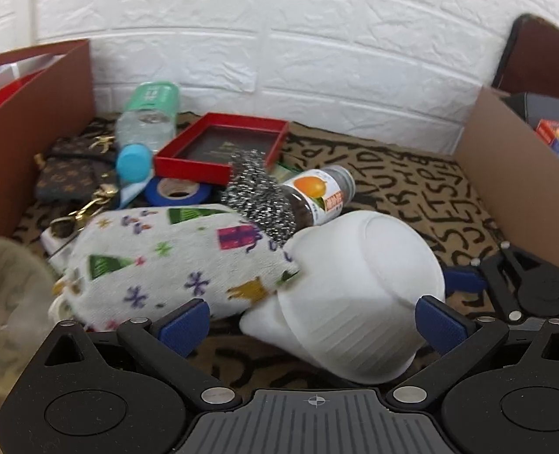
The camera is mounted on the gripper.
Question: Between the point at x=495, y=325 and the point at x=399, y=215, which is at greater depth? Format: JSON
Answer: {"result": "point at x=399, y=215"}

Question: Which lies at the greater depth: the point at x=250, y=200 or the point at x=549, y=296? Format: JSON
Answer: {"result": "point at x=250, y=200"}

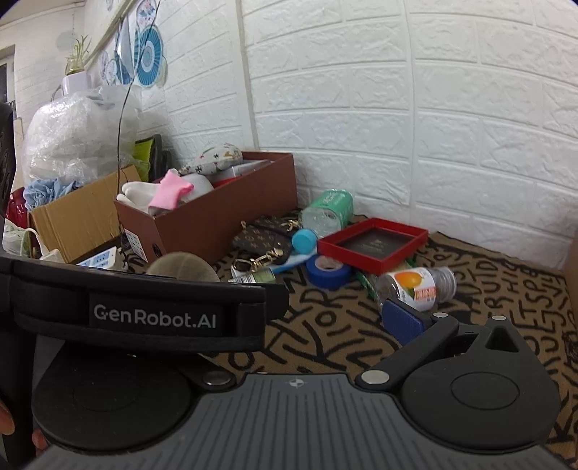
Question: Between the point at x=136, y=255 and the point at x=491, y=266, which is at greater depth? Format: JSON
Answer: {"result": "point at x=136, y=255"}

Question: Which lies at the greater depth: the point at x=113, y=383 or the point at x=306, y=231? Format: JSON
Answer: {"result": "point at x=306, y=231"}

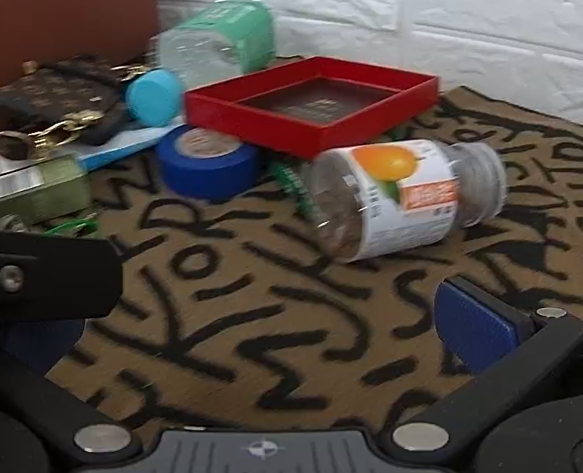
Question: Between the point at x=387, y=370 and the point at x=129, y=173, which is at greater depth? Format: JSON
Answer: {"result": "point at x=129, y=173"}

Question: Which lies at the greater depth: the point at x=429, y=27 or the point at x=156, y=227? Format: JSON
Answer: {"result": "point at x=429, y=27"}

